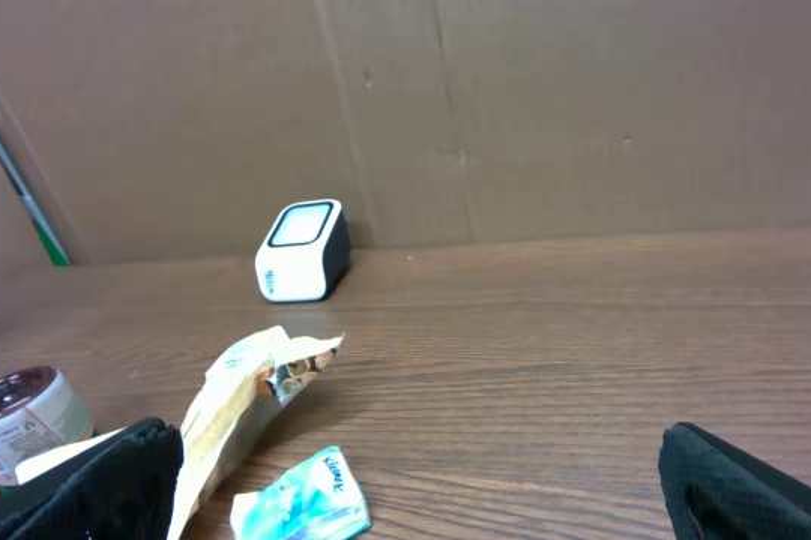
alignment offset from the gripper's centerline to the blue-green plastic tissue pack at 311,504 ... 7.0 centimeters to the left / 17.2 centimeters down
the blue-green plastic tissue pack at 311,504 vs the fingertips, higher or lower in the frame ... lower
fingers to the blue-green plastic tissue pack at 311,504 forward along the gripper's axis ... 12.8 centimeters
